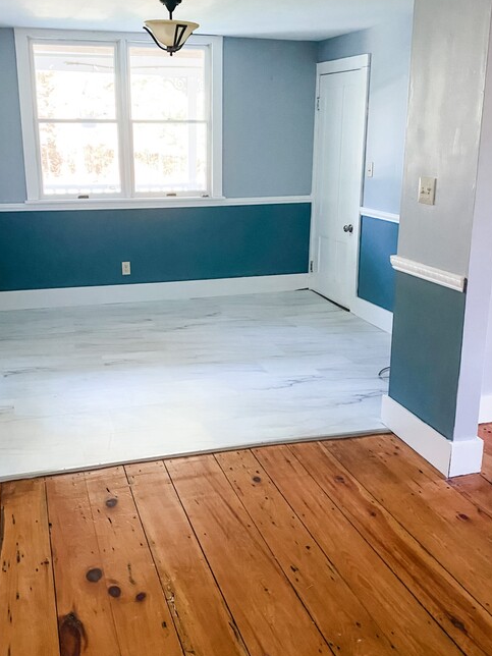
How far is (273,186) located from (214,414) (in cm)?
294

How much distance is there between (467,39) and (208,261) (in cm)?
352

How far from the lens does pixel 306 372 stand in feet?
13.3

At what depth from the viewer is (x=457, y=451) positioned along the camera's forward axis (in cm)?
282

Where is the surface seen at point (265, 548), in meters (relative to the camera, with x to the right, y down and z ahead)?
(0.07, 0.80, 2.37)

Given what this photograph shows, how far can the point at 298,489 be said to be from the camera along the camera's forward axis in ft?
9.04

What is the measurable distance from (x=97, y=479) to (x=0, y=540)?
50 centimetres

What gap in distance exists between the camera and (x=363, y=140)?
4.92m

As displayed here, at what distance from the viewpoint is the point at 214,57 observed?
206 inches

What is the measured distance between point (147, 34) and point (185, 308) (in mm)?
2234

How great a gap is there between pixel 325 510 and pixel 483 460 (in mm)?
871

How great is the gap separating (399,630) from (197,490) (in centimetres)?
101

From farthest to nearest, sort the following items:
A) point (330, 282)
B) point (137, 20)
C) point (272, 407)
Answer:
point (330, 282), point (137, 20), point (272, 407)

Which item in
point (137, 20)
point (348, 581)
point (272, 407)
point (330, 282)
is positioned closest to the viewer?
point (348, 581)

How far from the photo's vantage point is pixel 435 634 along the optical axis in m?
2.00

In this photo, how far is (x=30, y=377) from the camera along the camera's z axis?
388 cm

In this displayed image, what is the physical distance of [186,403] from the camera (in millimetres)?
3526

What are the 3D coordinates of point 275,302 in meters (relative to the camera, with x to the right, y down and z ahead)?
(0.26, -0.23, 5.68)

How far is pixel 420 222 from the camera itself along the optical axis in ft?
9.34

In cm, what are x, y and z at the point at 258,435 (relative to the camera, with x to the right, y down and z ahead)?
(6, 53, 319)

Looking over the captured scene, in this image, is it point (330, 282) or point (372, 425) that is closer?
point (372, 425)

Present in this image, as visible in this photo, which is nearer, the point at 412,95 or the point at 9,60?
the point at 412,95
